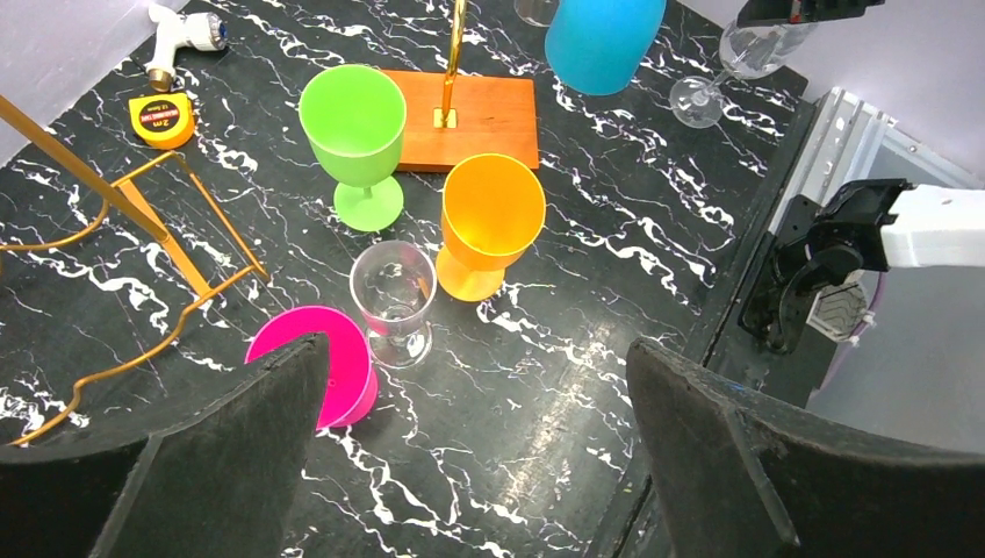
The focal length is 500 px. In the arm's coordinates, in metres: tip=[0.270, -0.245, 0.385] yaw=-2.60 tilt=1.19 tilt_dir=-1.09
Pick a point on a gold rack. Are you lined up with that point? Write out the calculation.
Gold rack: pixel (135, 209)
Where the gripper would land, going straight down: (423, 414)
Offset right in the image: about -0.248 m
Offset up in the image: about 0.155 m
Image right, in the arm's axes = (cos(yaw), sin(yaw)) = (cos(-2.60), sin(-2.60)) = (-0.857, -0.516)
Image up, in the arm's axes = (-sin(yaw), cos(yaw)) = (0.516, -0.857)
Move = offset right * image right + offset up * image up = -0.248 * (-0.857, -0.516) + 0.155 * (0.516, -0.857) = (0.293, -0.005) m
Target = tip + move = (0.270, -0.245) + (0.293, -0.005) = (0.563, -0.250) m
Length of the move = sqrt(0.293^2 + (-0.005)^2) = 0.293 m
Lined up (within 0.02 m)? 0.293 >= 0.02, so no
